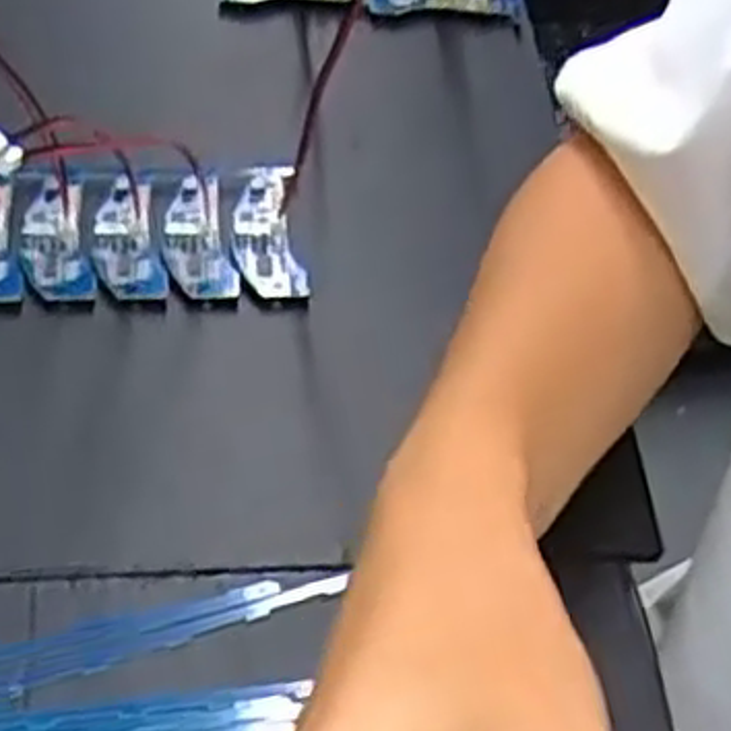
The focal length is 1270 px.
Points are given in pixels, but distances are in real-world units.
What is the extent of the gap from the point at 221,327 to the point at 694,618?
0.658 feet

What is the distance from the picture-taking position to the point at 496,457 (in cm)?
30.1

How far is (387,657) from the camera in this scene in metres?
0.248

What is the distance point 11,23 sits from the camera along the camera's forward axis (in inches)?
21.53

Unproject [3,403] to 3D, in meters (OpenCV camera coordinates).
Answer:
(-0.128, 0.014, 0.452)

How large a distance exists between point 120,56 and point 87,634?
0.278m

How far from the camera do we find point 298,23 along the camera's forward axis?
23.61 inches

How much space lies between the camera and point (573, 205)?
398 mm

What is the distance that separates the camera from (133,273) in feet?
1.580

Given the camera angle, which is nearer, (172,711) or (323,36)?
(172,711)

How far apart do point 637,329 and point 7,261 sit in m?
0.238

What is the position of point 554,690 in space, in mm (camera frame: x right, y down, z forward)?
(36, 63, 239)

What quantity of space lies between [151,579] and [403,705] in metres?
0.181

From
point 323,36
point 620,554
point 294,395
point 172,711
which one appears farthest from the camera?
point 323,36

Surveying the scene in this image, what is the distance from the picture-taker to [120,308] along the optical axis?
0.476 meters

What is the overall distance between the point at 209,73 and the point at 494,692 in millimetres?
404

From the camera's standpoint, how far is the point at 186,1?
598 millimetres

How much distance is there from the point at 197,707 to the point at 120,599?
1.71 inches

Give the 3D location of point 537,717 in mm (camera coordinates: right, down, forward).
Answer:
(33, 67, 235)

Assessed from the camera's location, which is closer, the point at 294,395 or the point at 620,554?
the point at 620,554

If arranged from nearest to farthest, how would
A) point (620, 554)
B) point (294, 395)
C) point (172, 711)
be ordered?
point (172, 711) < point (620, 554) < point (294, 395)

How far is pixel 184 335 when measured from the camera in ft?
1.559
